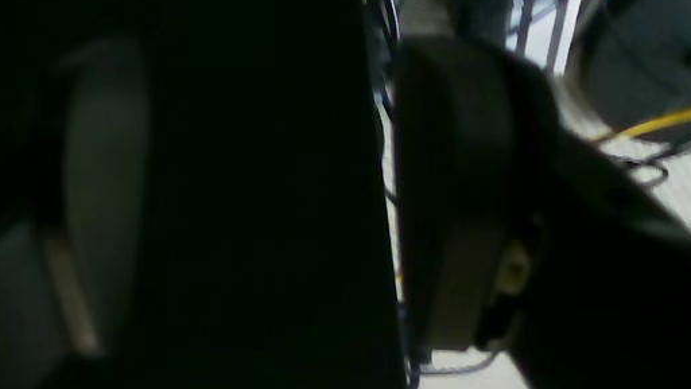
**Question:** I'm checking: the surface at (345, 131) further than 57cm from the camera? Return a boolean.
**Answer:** false

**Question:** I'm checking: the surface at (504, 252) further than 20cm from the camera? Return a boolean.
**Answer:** false

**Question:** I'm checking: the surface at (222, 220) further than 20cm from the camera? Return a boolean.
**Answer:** true

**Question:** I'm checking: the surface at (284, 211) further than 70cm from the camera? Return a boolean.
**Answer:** false

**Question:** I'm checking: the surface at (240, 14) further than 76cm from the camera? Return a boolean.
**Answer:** false

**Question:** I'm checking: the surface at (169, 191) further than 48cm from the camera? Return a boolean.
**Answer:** false

